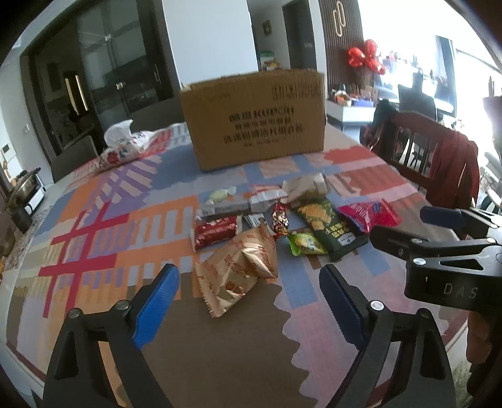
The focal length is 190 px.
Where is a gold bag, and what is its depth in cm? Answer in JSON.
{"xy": [237, 269], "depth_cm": 15.1}
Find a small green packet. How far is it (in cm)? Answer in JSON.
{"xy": [305, 243], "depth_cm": 18.1}
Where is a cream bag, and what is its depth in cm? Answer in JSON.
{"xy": [305, 186], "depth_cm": 23.1}
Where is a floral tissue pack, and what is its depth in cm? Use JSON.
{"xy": [126, 145], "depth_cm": 43.3}
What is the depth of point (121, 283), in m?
0.187
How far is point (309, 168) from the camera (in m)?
0.299
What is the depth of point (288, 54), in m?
2.542
